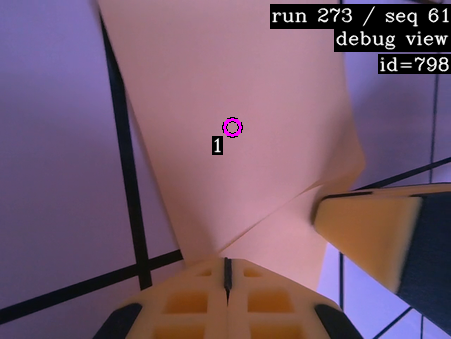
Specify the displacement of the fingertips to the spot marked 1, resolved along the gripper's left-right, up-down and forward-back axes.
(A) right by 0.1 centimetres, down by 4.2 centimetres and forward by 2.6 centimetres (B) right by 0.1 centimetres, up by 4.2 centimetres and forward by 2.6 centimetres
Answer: B
